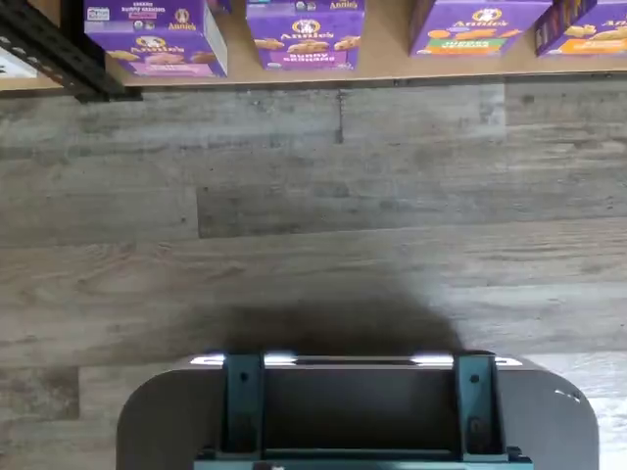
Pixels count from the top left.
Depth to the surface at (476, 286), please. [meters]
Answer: 0.945 m
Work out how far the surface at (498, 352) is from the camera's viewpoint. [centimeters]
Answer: 94.2 cm
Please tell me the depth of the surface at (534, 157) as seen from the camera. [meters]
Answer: 0.952 m
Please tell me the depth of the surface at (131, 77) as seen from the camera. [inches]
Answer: 34.9 in
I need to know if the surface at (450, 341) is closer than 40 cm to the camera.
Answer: no
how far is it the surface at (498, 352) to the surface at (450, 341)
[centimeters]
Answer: 7.8 cm
